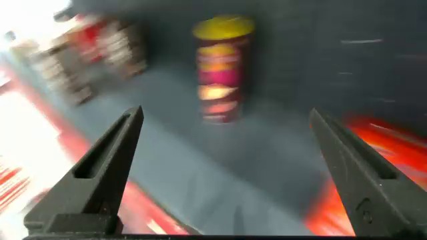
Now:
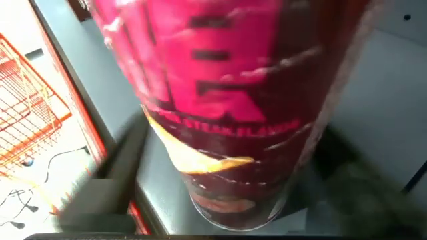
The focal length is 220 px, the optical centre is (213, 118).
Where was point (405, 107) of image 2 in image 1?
[246, 132]
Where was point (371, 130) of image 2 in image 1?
[234, 145]
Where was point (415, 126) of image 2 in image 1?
[249, 140]
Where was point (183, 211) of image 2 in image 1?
[162, 193]
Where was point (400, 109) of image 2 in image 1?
[245, 133]
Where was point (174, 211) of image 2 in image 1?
[158, 194]
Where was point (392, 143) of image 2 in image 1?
[241, 148]
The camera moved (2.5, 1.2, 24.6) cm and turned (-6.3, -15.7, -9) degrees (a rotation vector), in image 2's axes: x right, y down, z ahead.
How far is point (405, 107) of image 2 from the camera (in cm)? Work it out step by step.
In image 1: (246, 132)
Lens distortion: small
With the camera's turn undone = (246, 132) rotated by (6.3, 15.7, 9) degrees = (311, 118)
Parallax in x = 311 - 405 = -94 px
Pixels from centre = 311 - 213 = 98 px
Depth = (focal length * move right - pixels from centre * move ahead) / parallax = (220 * 2.5 - 98 * 24.6) / (-94) = (550 - 2410.8) / (-94) = -1860.8 / (-94) = 19.8 cm
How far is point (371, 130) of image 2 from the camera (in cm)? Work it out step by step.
In image 1: (234, 145)
Lens distortion: small
With the camera's turn undone = (234, 145) rotated by (6.3, 15.7, 9) degrees = (295, 130)
Parallax in x = 295 - 371 = -76 px
Pixels from centre = 295 - 213 = 82 px
Depth = (focal length * move right - pixels from centre * move ahead) / parallax = (220 * 2.5 - 82 * 24.6) / (-76) = (550 - 2017.2) / (-76) = -1467.2 / (-76) = 19.3 cm
